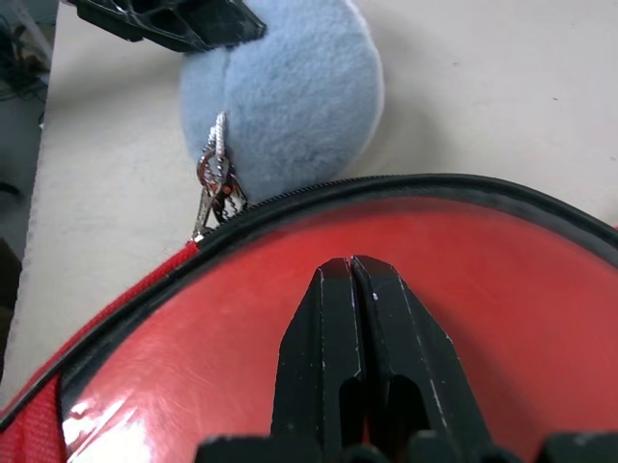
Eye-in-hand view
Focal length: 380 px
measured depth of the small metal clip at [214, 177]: 12.5 centimetres
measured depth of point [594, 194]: 14.3 centimetres
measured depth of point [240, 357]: 10.2 centimetres
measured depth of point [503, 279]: 10.9 centimetres
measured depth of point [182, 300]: 11.2 centimetres
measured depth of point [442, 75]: 19.0 centimetres
